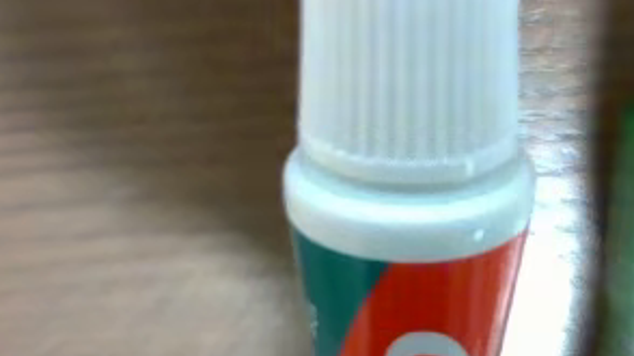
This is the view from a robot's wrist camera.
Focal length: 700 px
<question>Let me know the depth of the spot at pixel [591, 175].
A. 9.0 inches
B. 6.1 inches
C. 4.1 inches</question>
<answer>C</answer>
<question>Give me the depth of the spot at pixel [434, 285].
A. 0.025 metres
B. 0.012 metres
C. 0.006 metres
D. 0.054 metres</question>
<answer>D</answer>
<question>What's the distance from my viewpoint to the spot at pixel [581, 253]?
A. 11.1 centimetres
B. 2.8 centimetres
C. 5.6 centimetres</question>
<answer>A</answer>
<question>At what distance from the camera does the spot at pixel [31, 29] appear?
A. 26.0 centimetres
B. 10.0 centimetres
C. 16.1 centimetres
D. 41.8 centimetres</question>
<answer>B</answer>
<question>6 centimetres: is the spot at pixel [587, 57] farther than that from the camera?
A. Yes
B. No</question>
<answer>A</answer>
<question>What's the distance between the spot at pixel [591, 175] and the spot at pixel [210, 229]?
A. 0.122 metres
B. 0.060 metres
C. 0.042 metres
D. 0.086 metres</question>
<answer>B</answer>
